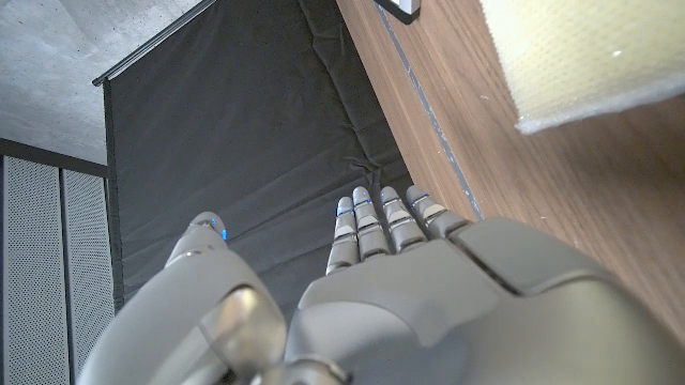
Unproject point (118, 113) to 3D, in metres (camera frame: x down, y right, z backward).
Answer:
(-0.273, -0.765, -0.832)

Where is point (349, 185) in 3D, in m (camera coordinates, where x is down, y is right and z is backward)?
(-0.029, 0.029, -0.569)

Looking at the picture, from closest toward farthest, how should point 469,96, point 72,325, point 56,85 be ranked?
point 469,96, point 56,85, point 72,325

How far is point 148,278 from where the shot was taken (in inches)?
26.11

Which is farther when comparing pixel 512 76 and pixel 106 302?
pixel 106 302

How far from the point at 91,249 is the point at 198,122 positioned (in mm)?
1012

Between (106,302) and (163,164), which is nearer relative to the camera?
(163,164)

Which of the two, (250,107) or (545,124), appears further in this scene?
(250,107)

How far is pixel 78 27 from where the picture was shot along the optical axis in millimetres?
783

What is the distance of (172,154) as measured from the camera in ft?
2.386

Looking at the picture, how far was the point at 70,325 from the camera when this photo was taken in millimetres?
1066

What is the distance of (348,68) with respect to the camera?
61.9 cm

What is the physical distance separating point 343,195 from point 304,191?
0.327 feet

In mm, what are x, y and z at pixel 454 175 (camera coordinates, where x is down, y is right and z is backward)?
(-25, 137, -278)

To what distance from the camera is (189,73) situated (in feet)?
2.524

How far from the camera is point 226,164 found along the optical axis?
66.9cm

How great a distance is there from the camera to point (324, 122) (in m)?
0.612

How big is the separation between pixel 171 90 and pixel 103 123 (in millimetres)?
635

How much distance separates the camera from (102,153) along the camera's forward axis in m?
1.253

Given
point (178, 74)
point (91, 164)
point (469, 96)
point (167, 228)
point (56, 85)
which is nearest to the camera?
point (469, 96)

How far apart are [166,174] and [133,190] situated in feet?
0.433

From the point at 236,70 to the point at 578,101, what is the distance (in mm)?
812

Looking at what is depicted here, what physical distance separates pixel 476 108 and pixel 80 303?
1.666m
